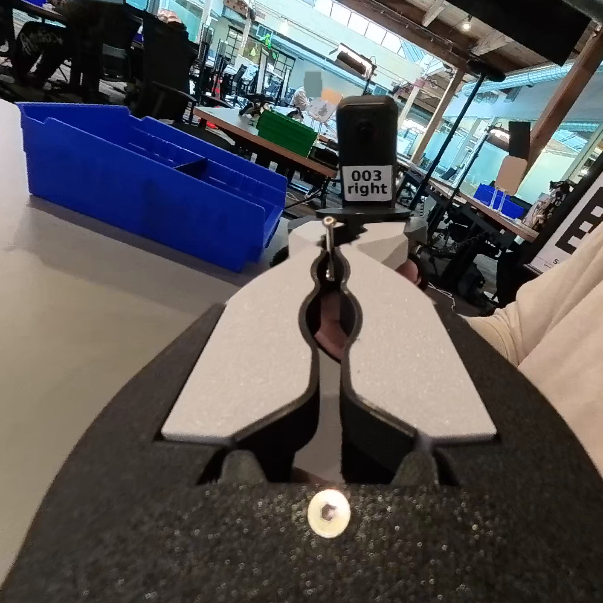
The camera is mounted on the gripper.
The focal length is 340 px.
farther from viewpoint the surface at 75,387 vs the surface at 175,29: The surface at 175,29
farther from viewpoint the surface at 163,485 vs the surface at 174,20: The surface at 174,20
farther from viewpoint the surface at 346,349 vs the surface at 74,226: The surface at 74,226
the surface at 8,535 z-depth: 7.4 in
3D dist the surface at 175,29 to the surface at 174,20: 59.3 in
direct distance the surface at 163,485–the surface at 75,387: 9.4 in
